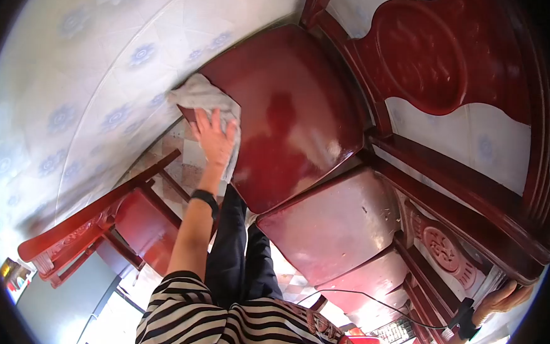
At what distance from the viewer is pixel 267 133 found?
3.396 ft

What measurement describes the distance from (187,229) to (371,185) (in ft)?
1.608

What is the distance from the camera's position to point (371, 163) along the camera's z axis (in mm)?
535

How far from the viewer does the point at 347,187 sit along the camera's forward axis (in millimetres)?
519

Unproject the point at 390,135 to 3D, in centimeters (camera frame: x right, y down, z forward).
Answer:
(27.2, -8.2, 38.9)

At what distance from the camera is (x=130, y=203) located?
0.666 meters

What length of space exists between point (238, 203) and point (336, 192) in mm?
347

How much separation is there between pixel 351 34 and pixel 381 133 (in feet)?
0.915

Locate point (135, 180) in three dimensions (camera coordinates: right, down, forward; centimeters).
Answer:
(-50.4, 3.9, 56.4)

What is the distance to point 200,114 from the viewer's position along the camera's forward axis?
0.420 metres

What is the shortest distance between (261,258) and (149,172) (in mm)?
571

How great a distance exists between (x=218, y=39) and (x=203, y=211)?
1.182ft

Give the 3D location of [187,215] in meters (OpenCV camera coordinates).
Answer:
(-0.163, 0.083, 0.326)

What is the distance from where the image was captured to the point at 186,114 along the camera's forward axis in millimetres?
463

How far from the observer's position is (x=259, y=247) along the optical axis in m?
0.801

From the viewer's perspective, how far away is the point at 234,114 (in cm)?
44.0

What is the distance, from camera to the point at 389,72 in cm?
24.6
